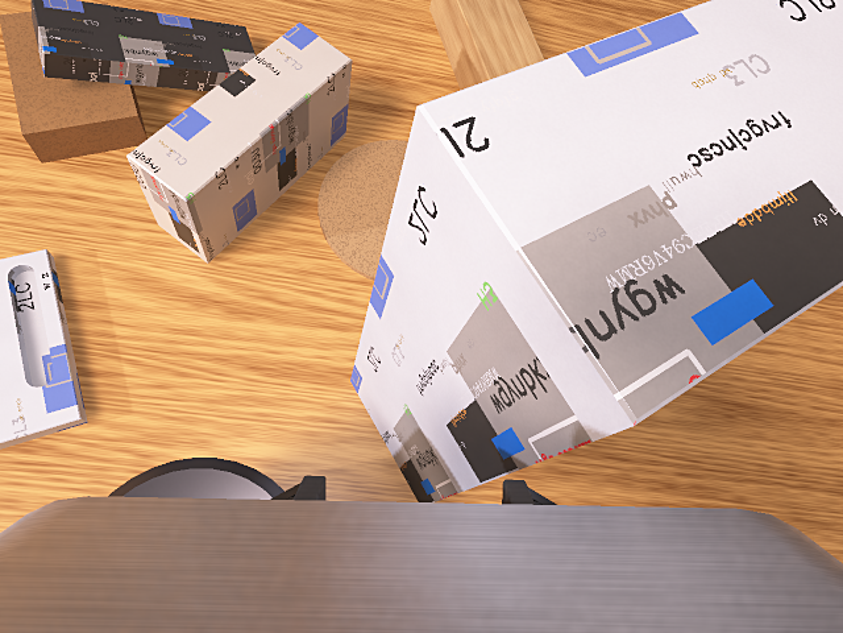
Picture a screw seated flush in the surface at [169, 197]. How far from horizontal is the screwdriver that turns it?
1 degree.
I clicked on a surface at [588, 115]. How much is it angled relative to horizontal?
0 degrees.
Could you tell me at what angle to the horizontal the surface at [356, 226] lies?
0 degrees.
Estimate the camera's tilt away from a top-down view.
24 degrees.
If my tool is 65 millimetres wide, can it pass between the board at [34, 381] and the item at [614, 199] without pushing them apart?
Yep.
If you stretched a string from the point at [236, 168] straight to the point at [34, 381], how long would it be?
143 millimetres.
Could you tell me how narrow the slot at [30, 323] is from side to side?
12 millimetres.
